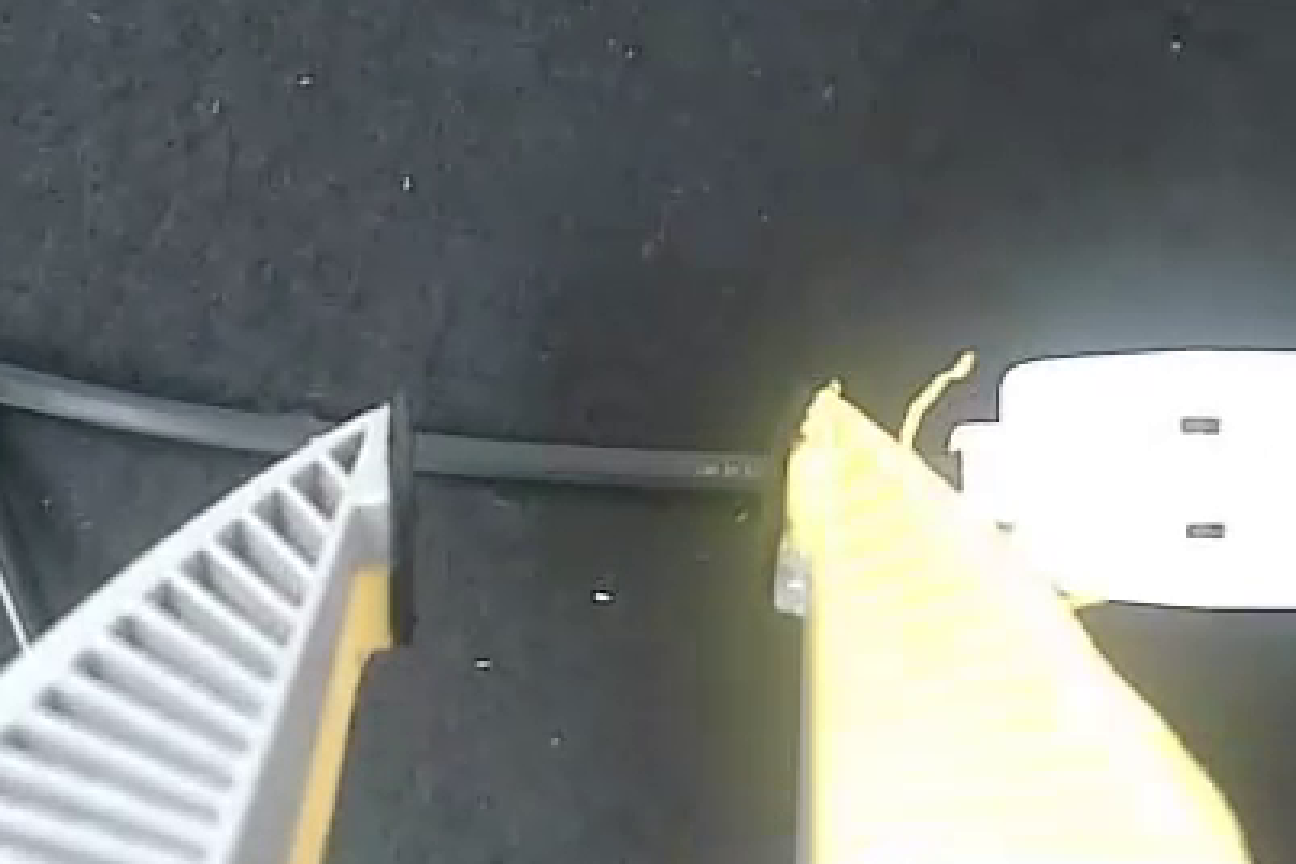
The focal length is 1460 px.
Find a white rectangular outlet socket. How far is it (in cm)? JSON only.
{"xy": [1191, 475], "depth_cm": 16.4}
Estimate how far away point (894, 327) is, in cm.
18.2
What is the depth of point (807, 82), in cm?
18.7
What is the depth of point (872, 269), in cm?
18.3
